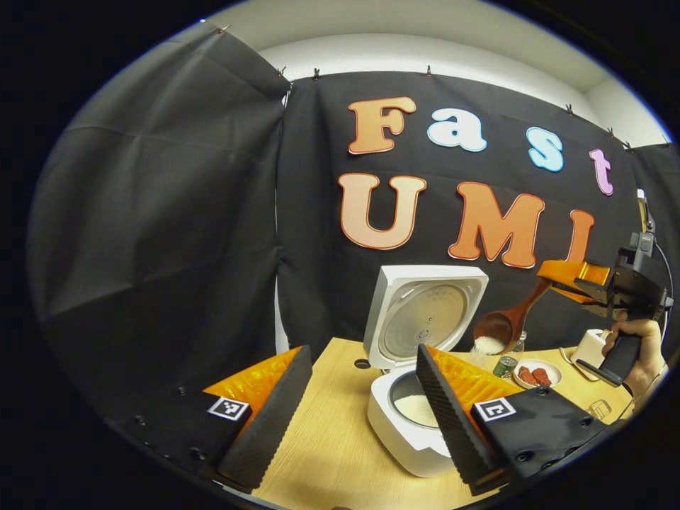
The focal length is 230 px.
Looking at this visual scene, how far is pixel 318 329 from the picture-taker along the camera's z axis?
98.9cm

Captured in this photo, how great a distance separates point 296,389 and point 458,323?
392 mm

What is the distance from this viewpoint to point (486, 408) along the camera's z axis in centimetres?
5.4

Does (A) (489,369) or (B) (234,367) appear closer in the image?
(A) (489,369)

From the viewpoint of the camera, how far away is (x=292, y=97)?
2.707 ft

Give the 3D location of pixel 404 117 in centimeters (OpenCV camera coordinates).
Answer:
(23.4, -61.3, 71.0)

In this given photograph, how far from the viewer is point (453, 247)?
70.5cm

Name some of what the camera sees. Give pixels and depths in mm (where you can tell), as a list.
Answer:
- white rice cooker [406, 424]: 242 mm
- pale wooden table [328, 453]
- wooden spoon [501, 325]: 253 mm

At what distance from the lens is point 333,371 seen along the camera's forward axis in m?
0.589

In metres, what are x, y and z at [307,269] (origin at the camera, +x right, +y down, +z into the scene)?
(-0.139, 0.069, 0.942)

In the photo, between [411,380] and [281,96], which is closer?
[411,380]

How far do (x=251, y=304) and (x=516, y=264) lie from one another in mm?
986

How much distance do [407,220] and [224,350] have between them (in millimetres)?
814

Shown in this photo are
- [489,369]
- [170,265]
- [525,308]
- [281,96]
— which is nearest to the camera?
[525,308]

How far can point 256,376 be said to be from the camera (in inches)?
4.07

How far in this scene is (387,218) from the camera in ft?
2.561

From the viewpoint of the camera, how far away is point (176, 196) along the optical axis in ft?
1.527

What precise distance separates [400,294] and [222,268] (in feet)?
1.884
